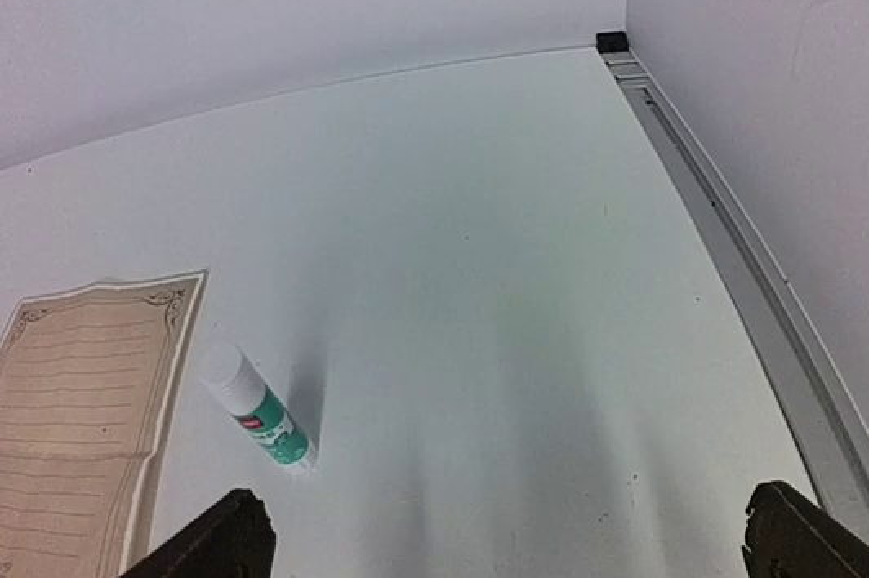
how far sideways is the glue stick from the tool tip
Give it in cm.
Left 9.9 cm.

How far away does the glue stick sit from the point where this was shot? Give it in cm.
18.1 cm.

